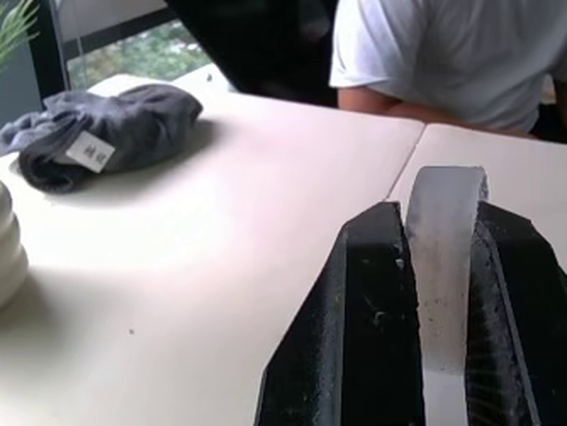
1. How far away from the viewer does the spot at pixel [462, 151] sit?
~0.645 m
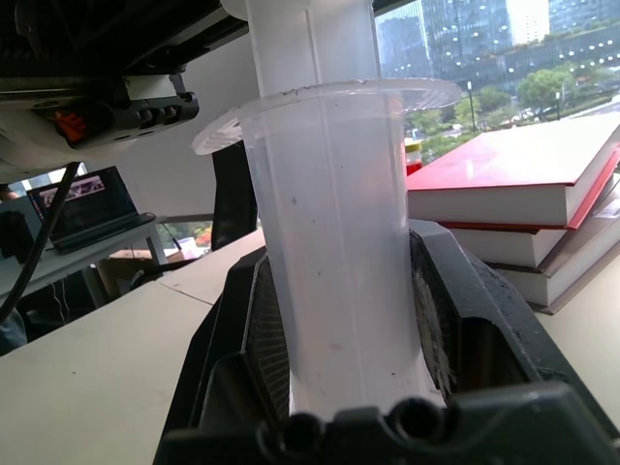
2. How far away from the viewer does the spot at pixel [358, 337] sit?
~0.083 m
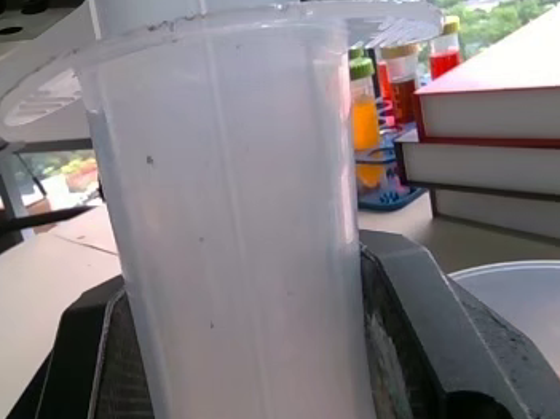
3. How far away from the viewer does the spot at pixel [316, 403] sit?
~0.080 m
